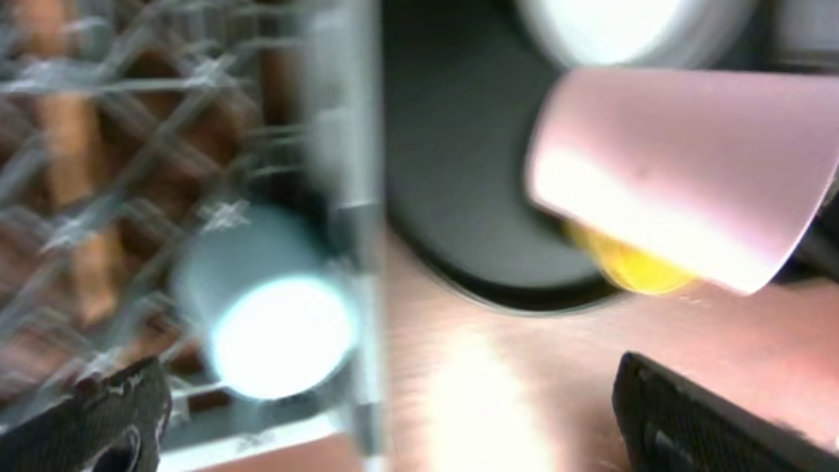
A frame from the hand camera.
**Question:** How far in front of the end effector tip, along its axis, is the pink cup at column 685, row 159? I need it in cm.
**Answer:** 7.5 cm

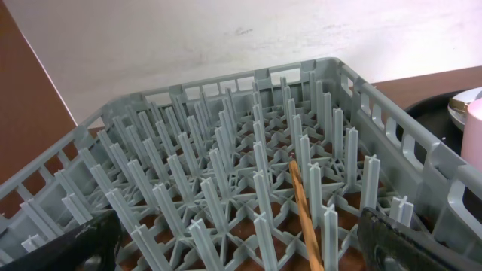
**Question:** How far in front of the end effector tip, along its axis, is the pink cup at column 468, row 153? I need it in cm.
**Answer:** 16.3 cm

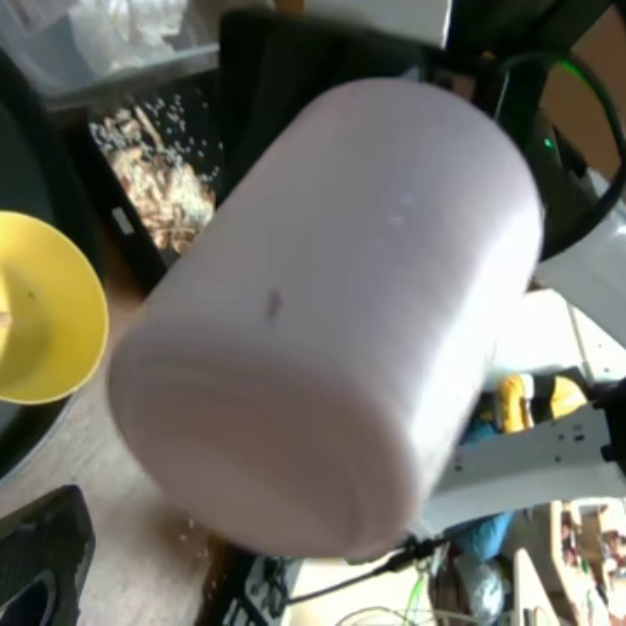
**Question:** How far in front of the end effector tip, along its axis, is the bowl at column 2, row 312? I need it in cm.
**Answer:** 26.7 cm

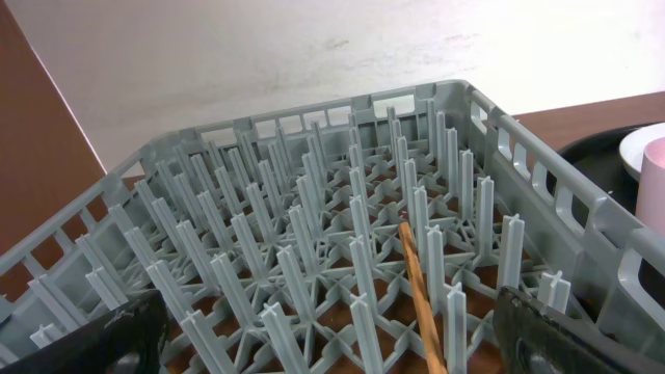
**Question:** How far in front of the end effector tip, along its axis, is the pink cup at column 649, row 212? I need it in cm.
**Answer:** 16.0 cm

